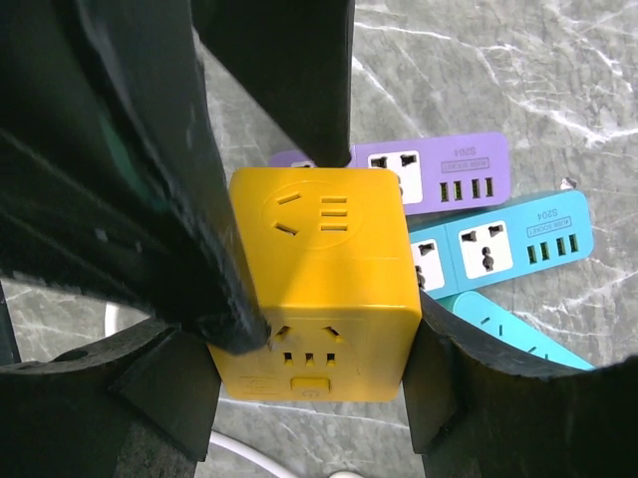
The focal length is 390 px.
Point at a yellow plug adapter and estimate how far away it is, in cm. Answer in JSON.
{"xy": [324, 231], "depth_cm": 11.4}
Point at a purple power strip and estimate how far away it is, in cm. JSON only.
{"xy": [449, 173], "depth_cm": 25.6}
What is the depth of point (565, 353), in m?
0.278
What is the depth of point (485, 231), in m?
0.262
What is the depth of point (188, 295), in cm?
7.2
